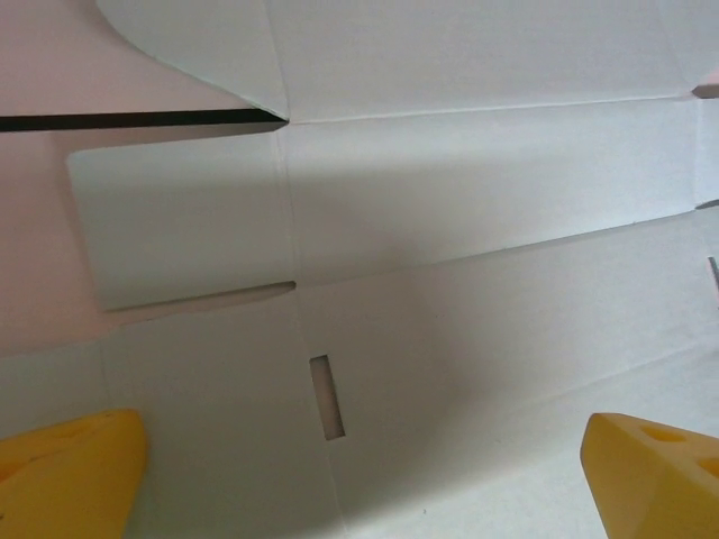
(1) The surface at [162, 262] nearer to the lens than the surface at [711, 347]?
Solution: Yes
(2) Which is nearer in depth, the surface at [372, 245] or the surface at [615, 74]?
Solution: The surface at [372, 245]
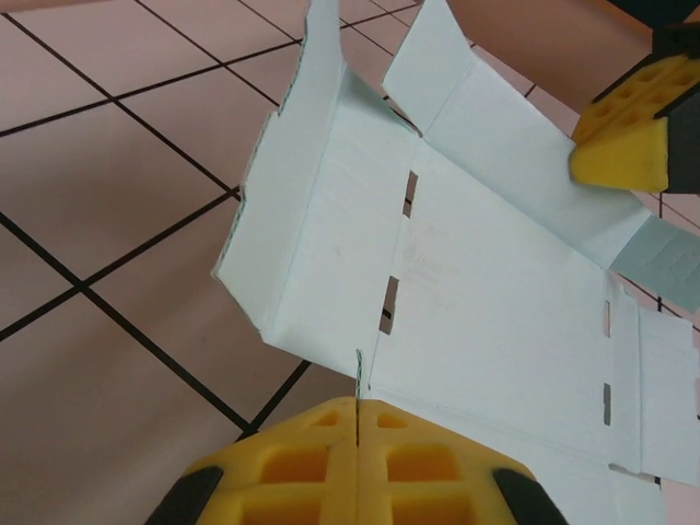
(3) The surface at [665, 455] nearer to the lens than the surface at [135, 20]?
Solution: Yes
(4) Which is nearer in depth, the surface at [136, 491] or the surface at [661, 86]?
Solution: The surface at [136, 491]
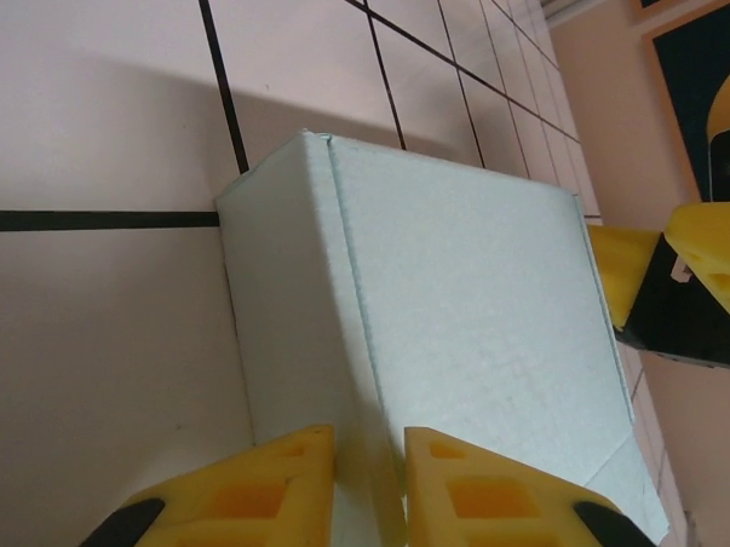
(5) The surface at [689, 121] nearer to the lens than the surface at [132, 97]?
Solution: No
(6) Which is nearer in depth, the surface at [286, 506] or the surface at [144, 395]?
Solution: The surface at [286, 506]
